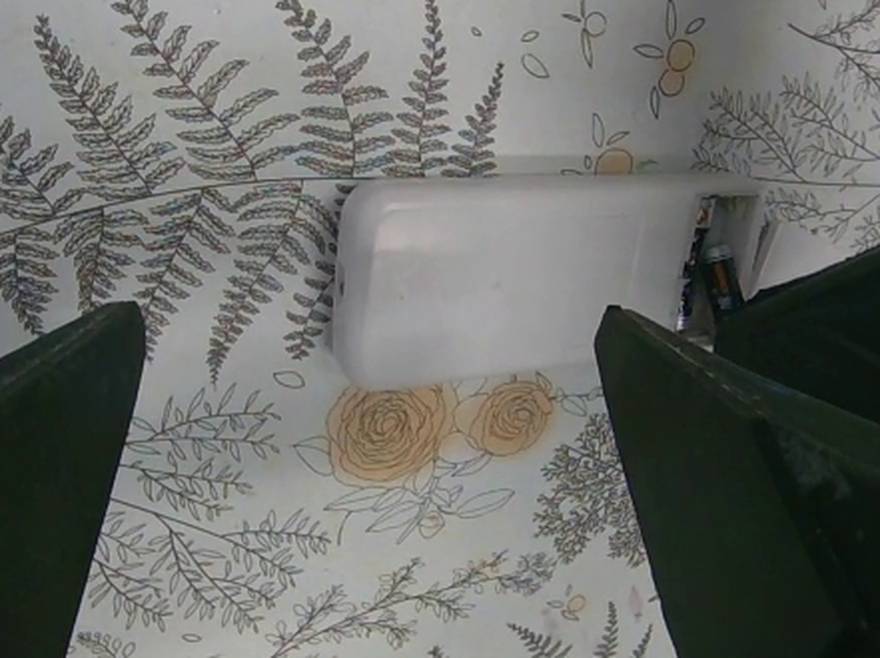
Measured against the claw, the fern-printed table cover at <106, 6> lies left.
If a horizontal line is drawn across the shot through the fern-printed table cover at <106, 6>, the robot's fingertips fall below it.
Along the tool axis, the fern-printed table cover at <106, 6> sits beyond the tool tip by 6.1 cm.
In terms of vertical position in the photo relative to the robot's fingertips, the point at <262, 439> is further down.
